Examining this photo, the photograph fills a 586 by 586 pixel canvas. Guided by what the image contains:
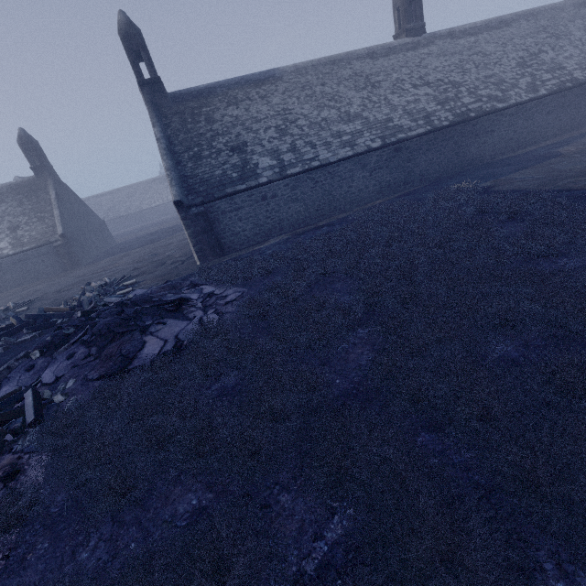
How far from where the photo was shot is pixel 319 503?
2.98 metres

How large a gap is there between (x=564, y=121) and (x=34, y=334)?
32768 millimetres

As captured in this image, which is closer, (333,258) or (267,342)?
(267,342)

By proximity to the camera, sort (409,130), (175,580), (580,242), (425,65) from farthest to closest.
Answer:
(425,65)
(409,130)
(580,242)
(175,580)

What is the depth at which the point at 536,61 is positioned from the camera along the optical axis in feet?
66.8

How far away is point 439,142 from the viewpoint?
17.6 m

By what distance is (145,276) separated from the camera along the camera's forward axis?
53.6ft

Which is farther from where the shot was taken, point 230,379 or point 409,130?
point 409,130

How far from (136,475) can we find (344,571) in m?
2.98

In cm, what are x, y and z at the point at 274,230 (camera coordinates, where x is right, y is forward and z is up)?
(-103, 1612, 345)

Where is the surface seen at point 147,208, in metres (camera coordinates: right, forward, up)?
(-33.90, 68.44, 19.78)

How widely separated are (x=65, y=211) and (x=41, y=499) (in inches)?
1293

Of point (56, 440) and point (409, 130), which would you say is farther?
point (409, 130)

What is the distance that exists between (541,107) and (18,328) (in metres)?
31.3

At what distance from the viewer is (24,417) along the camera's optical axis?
6504 mm

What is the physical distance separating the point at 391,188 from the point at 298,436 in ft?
55.9

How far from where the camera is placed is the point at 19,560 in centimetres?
360

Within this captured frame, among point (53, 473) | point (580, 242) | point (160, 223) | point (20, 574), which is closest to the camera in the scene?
point (20, 574)

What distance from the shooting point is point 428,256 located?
7332 mm

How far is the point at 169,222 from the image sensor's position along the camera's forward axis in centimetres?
4912

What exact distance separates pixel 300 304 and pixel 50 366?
271 inches

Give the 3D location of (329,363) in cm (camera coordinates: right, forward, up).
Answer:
(66, 535, -128)

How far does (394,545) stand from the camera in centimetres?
239
